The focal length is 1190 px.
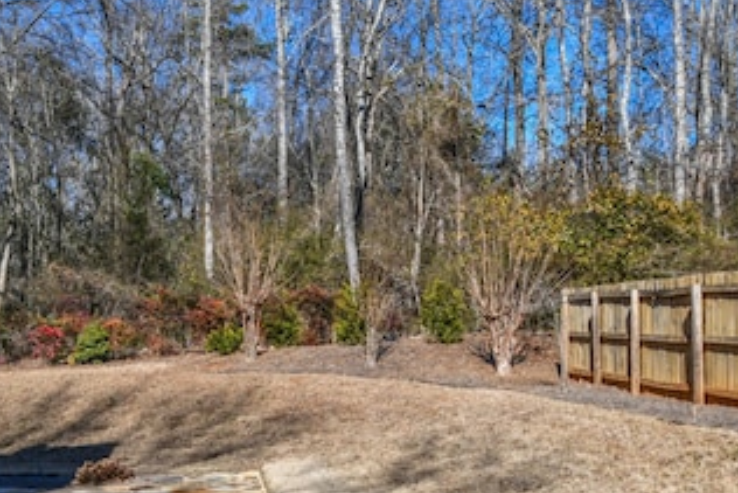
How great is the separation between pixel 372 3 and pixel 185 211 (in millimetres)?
10535

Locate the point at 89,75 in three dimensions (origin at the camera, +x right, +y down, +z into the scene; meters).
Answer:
(-8.36, -5.12, 35.19)

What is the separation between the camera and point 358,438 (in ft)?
44.2

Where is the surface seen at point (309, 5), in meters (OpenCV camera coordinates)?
(-1.97, -7.80, 38.91)

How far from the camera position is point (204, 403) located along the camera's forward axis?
698 inches

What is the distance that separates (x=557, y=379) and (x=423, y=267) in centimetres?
834

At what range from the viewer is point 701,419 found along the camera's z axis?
12.6m

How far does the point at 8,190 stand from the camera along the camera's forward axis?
3607 centimetres

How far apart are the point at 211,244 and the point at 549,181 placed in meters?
7.79

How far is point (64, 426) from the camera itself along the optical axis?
18191 millimetres

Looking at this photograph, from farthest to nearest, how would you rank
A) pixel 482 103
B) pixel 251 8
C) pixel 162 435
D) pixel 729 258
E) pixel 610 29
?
pixel 251 8 > pixel 482 103 > pixel 610 29 > pixel 729 258 > pixel 162 435

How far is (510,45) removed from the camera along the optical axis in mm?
34264

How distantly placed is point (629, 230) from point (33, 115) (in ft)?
77.6

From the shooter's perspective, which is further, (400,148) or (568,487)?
(400,148)

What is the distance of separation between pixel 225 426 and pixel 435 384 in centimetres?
301

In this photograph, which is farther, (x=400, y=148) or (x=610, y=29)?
(x=400, y=148)

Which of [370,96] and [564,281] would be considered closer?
[564,281]

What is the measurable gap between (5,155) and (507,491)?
31945 millimetres

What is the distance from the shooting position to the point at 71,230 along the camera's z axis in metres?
39.9

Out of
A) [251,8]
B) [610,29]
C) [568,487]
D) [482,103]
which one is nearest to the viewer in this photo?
[568,487]

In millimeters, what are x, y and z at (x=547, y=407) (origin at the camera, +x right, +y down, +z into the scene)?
(2000, 1823, 13567)

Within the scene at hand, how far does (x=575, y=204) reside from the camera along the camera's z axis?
79.3 ft

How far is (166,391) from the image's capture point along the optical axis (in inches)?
743
